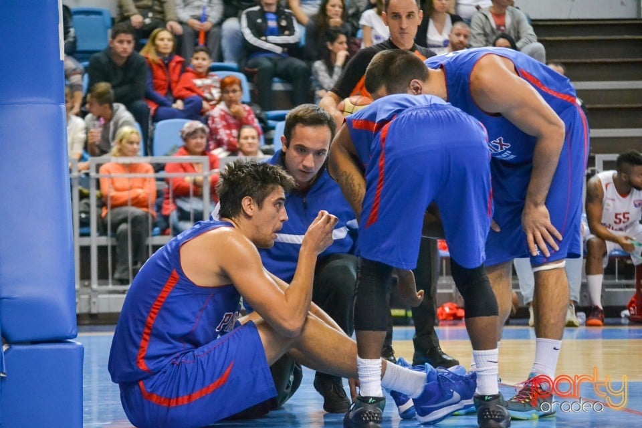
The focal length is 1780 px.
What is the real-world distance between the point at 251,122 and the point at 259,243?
1066 centimetres

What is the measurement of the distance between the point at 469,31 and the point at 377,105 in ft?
41.2

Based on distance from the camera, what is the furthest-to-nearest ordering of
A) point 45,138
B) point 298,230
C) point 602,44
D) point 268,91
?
point 602,44 > point 268,91 > point 298,230 > point 45,138

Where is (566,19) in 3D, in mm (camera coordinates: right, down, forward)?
(3174, -2525, 23031)

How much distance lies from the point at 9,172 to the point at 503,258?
103 inches

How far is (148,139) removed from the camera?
56.3 feet

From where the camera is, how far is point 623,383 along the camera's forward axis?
8008mm

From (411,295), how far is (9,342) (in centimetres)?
167

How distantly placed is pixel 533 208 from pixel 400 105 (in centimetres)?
104

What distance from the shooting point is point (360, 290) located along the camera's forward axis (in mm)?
5953

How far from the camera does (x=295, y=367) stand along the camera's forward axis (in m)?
7.84

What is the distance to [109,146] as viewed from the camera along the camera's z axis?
53.5 ft

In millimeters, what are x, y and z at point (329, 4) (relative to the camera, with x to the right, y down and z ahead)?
(87, -2192, 18594)

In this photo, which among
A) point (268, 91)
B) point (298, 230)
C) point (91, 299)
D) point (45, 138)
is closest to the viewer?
point (45, 138)

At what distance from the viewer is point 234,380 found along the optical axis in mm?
5883

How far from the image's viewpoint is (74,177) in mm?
14750

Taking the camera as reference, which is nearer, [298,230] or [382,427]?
[382,427]

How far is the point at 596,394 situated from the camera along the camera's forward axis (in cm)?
743

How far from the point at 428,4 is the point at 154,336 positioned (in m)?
13.1

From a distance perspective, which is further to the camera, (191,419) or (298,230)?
(298,230)

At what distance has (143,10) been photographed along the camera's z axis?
1920 cm

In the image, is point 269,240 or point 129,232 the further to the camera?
point 129,232

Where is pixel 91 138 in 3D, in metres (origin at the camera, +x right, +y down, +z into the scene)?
(-2.10, -0.69, 16.33)
